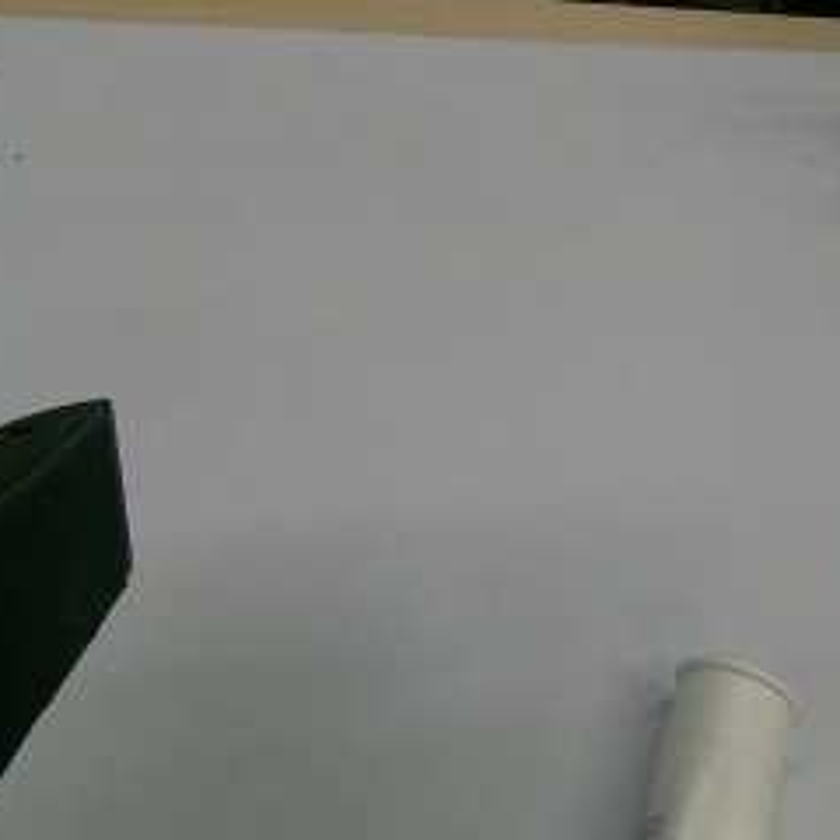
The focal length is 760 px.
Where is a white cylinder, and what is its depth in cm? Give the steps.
Location: (712, 792)
Edge pixels: (664, 745), (780, 774)
Size in the image = √((780 - 664)² + (774 - 745)²) = 120 px
Physical size ≈ 2.4 cm
Depth = focal length · physical size / size in the image = 760 · 2.4 / 120 = 15.2 cm
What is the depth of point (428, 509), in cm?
20.7
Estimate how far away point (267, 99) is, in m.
0.318
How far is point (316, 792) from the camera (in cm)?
15.9
